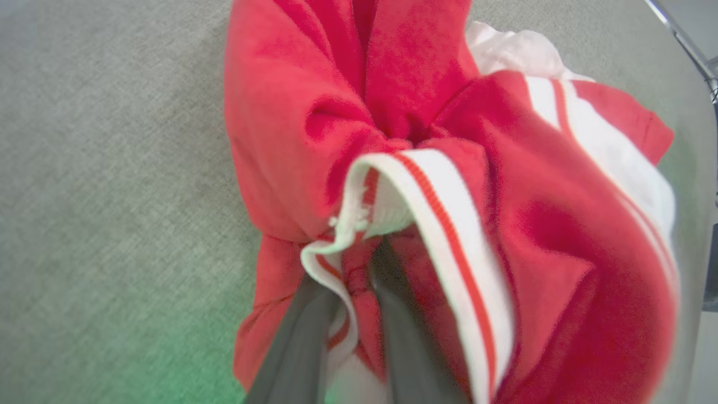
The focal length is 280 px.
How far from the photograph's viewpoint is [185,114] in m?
0.13

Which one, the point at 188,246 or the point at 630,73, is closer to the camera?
the point at 188,246

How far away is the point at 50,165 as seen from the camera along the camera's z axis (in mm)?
109

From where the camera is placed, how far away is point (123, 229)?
0.350 ft

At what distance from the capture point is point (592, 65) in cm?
21.2

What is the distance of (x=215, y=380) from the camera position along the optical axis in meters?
0.10

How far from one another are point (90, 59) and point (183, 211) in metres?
0.09

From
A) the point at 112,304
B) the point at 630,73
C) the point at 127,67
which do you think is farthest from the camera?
the point at 630,73

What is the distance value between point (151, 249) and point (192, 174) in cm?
3.4

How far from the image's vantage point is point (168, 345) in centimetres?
9.8

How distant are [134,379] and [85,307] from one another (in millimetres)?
32

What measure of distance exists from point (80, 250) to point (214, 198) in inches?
2.06

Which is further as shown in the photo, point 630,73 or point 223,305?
point 630,73

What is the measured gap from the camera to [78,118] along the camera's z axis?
0.384ft

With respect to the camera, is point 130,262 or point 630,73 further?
point 630,73

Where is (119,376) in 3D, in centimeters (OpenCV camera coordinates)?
(-8.4, 6.4, 9.2)

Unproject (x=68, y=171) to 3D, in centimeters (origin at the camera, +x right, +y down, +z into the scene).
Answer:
(-12.0, -0.9, 10.9)

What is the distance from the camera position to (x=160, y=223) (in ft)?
0.36

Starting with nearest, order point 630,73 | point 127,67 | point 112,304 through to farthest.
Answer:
point 112,304 < point 127,67 < point 630,73

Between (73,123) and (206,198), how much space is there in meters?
0.07

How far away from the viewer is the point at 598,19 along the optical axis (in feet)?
0.79

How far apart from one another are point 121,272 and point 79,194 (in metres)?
0.04

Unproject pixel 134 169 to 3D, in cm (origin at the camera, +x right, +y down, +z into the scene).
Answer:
(-9.4, -1.1, 11.5)
